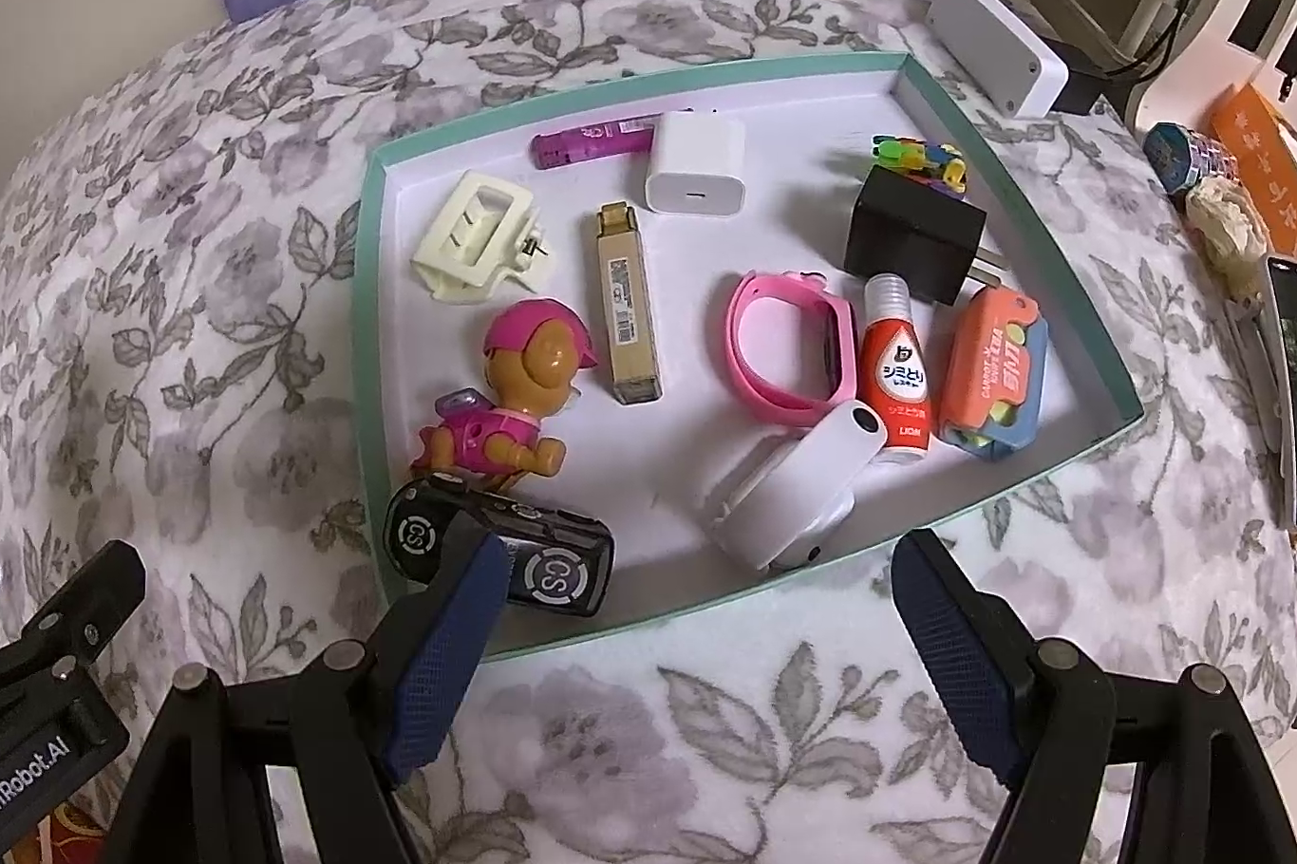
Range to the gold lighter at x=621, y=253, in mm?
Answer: 217 mm
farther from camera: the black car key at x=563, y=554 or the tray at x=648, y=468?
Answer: the tray
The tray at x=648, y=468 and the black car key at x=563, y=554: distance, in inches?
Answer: 2.1 in
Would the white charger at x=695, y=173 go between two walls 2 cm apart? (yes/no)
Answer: no
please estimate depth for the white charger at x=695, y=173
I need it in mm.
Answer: 228 mm
